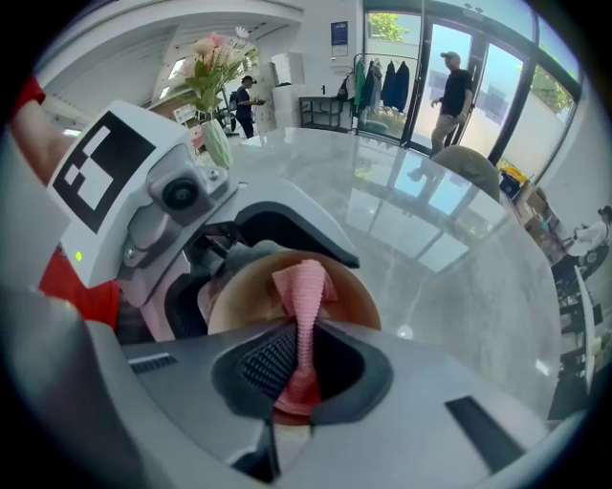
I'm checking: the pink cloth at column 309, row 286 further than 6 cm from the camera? Yes
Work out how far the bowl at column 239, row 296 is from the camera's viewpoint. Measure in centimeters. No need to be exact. 11
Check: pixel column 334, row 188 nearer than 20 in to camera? Yes
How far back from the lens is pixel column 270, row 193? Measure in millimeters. 98
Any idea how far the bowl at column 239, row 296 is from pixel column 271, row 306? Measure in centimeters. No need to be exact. 4
